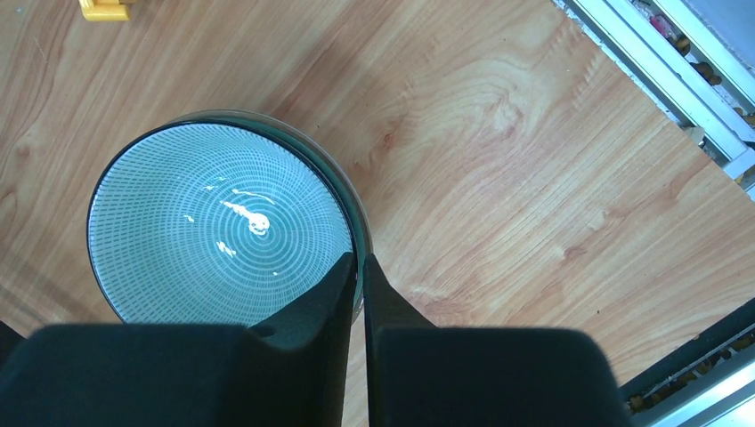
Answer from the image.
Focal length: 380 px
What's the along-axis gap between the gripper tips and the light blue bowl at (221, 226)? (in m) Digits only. 0.037
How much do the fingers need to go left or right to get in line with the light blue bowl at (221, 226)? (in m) left: 0.071
